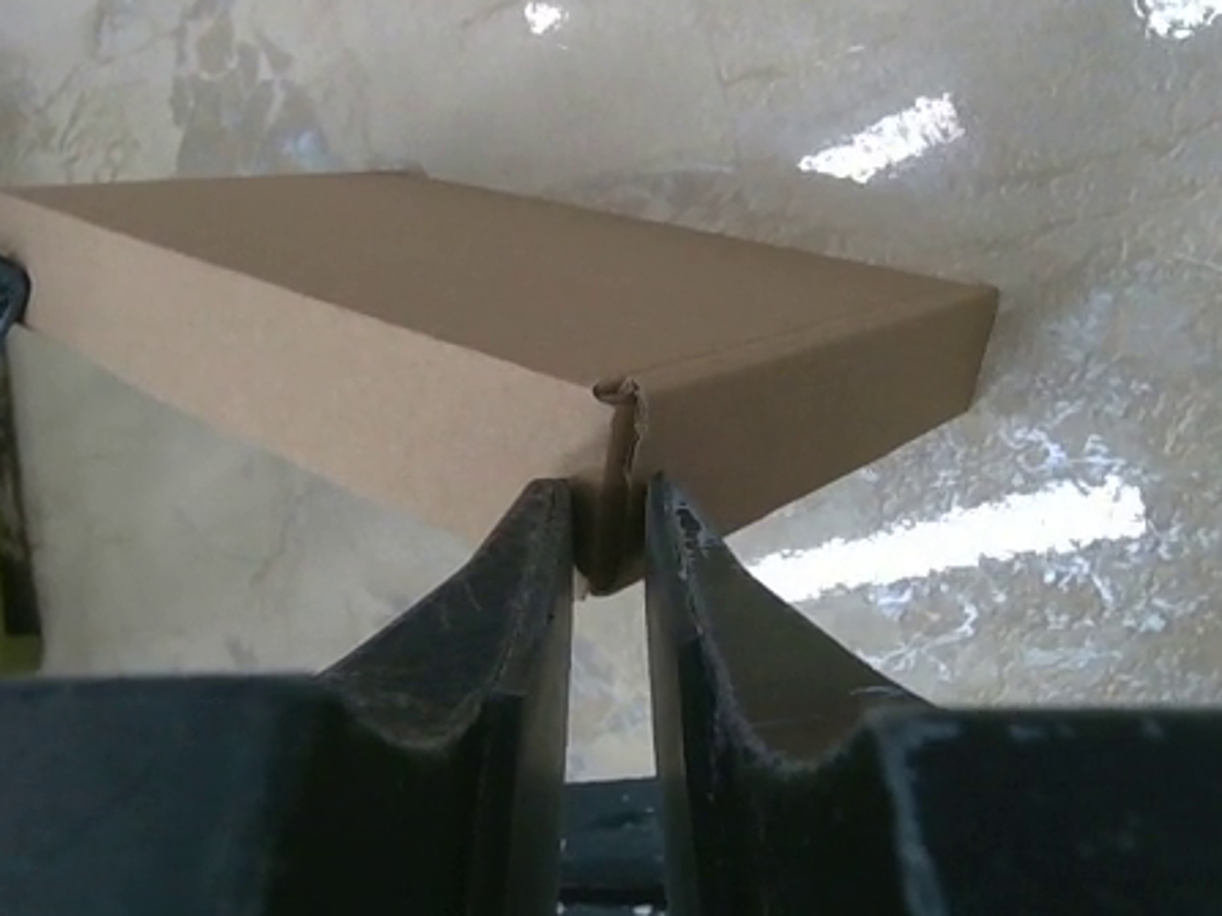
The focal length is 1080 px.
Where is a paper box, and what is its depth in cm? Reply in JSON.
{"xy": [430, 340], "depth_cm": 16.1}
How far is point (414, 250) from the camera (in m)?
0.224
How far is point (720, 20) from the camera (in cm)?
27.0
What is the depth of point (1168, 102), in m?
0.210
